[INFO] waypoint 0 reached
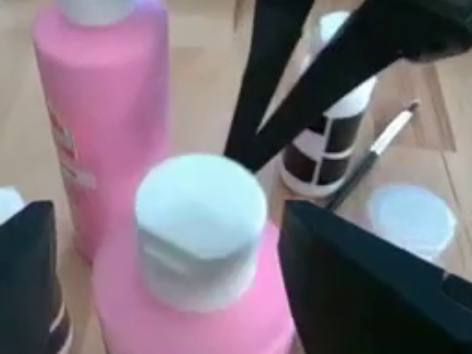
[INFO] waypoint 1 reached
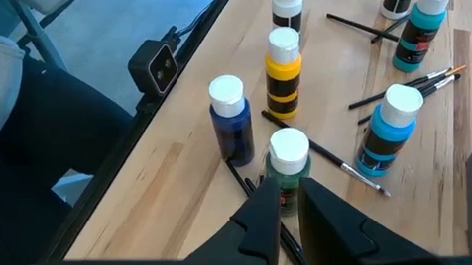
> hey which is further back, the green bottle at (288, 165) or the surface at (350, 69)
The surface at (350, 69)
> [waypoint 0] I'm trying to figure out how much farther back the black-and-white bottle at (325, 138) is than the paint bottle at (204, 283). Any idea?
172 mm
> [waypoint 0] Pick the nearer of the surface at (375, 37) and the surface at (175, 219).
The surface at (175, 219)
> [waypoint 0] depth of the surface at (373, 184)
343 mm
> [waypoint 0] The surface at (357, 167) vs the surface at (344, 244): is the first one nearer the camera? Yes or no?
No
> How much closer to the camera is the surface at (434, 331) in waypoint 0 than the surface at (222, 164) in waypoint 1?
257 mm
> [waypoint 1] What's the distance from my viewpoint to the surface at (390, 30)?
412 mm
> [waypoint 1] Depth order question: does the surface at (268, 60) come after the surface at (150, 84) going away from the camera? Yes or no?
No
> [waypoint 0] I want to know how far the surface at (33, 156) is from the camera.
337 mm
